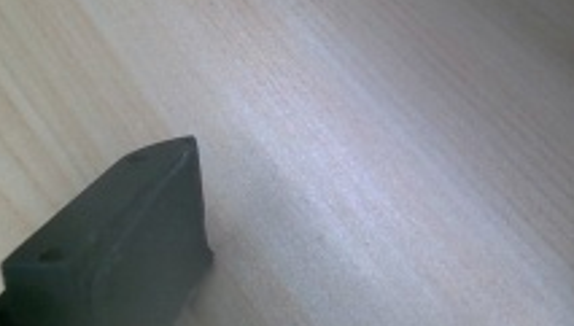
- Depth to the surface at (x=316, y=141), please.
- 0.115m
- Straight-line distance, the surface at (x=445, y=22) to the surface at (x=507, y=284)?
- 0.057m
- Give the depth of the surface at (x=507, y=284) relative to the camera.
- 0.096m
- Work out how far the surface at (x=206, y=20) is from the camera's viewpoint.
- 0.132m
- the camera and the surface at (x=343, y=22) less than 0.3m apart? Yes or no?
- yes
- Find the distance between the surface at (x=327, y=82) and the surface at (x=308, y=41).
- 0.011m
